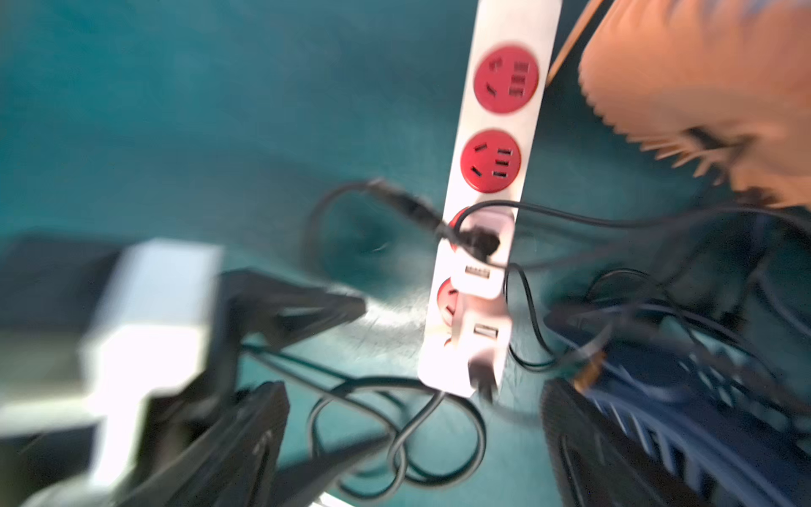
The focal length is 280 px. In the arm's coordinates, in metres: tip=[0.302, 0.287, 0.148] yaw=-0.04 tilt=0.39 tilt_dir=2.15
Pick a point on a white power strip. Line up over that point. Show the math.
White power strip: pixel (516, 25)
Going straight down, the gripper lands at: (449, 291)
Offset right in the image ≈ 0.037 m
Offset up in the image ≈ 0.168 m
Image right, in the arm's axes = (cos(yaw), sin(yaw)) = (cos(-0.04), sin(-0.04)) = (0.999, -0.040)
Image up, in the arm's axes = (-sin(yaw), cos(yaw)) = (0.040, 0.999)
Move = offset right × image right + offset up × image up = 0.037 × (0.999, -0.040) + 0.168 × (0.040, 0.999) = (0.044, 0.166) m
Target = tip + move = (0.302, 0.287) + (0.044, 0.166) = (0.346, 0.453) m
Length of the move = √(0.044² + 0.166²) = 0.172 m
Lined up already (within 0.02 m)? 0.172 ≥ 0.02, so no
